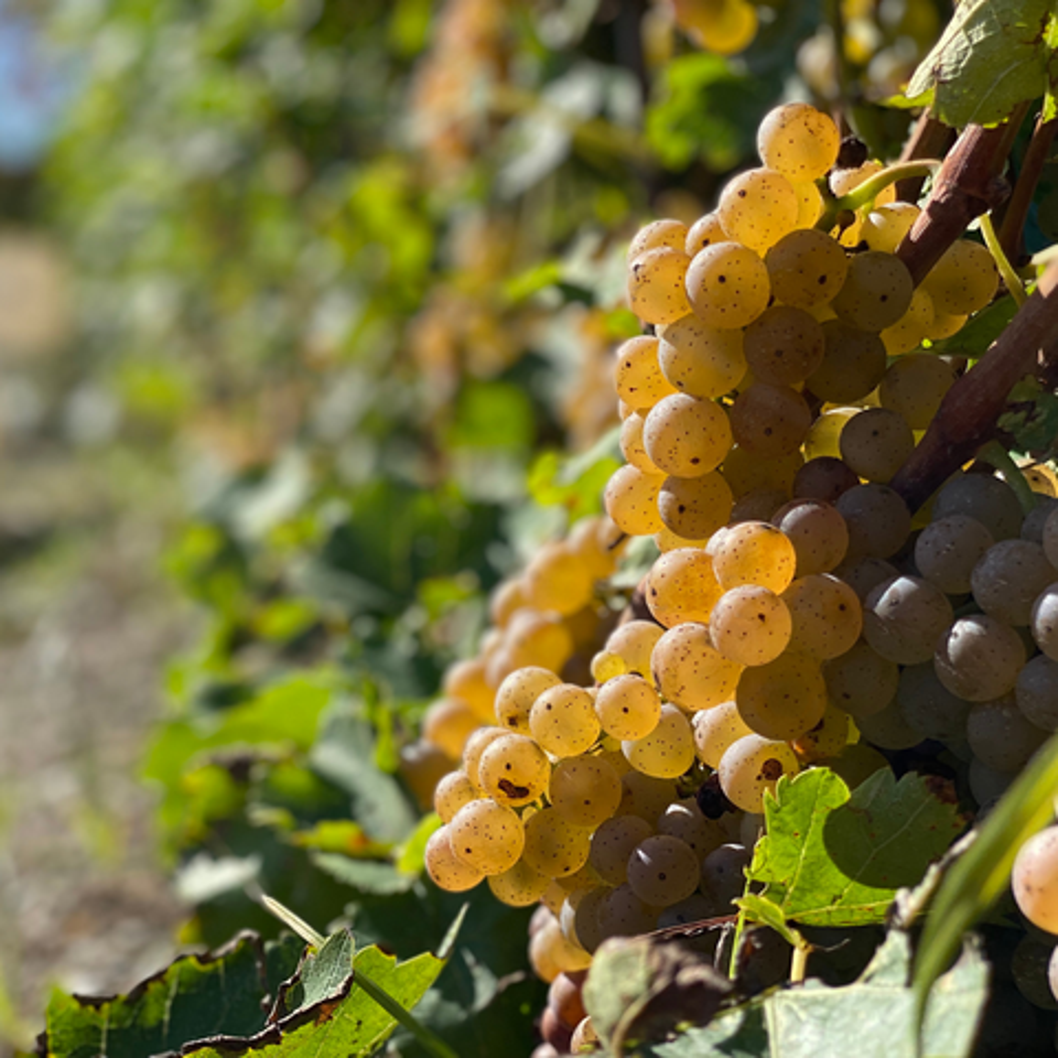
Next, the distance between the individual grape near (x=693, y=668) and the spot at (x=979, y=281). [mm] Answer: 82 millimetres
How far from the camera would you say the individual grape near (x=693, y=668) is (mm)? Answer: 299 millimetres
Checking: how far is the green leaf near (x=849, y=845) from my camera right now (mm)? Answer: 287 millimetres
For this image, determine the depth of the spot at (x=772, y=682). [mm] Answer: 292 millimetres
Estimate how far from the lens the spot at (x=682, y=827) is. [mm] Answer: 309 millimetres
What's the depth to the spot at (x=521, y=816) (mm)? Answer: 317 millimetres
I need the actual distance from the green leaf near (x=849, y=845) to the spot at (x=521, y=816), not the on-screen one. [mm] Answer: 60 millimetres
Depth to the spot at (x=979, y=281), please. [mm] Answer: 308 millimetres
